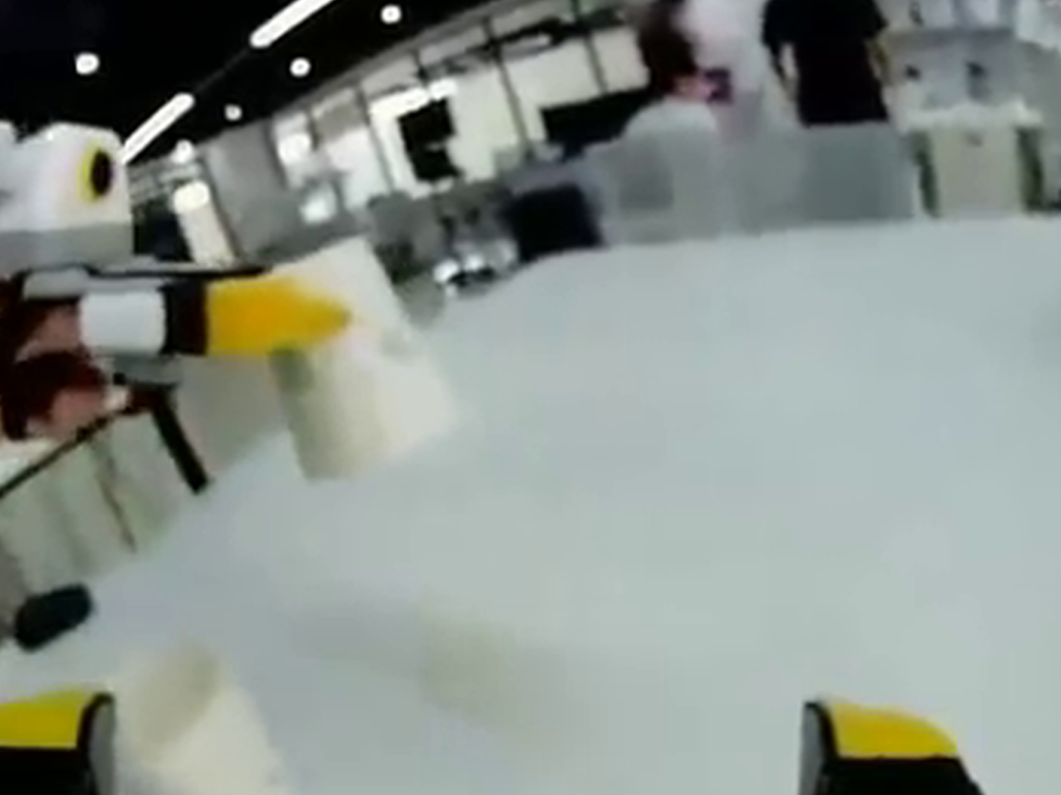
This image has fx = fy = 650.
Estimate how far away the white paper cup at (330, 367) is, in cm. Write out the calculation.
True span ≈ 5.8 cm
Edge pixels: (278, 394), (410, 328)
Span in pixels = √((410 - 278)² + (394 - 328)²) = 148 px
Depth = focal length × true span / span in pixels = 650 × 5.8 / 148 = 25.5 cm
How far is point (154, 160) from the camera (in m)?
5.406
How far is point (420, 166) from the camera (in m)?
4.854
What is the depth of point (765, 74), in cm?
264.0
